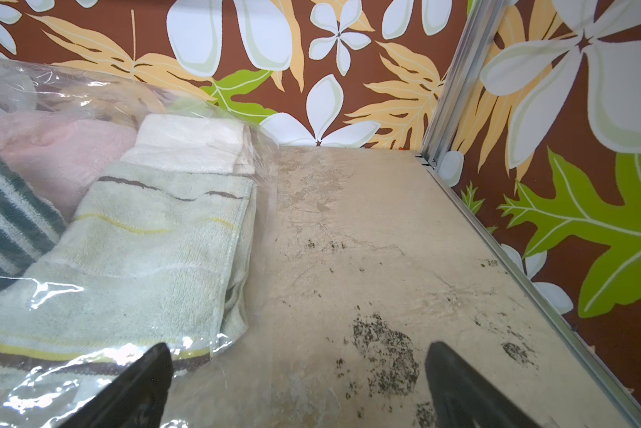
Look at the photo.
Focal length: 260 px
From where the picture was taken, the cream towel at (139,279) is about 195 millimeters away.
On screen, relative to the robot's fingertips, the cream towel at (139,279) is higher.
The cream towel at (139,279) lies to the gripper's left.
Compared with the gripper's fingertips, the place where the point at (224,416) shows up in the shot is lower.
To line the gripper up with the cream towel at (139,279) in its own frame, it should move 121 millimeters to the left and 44 millimeters down.
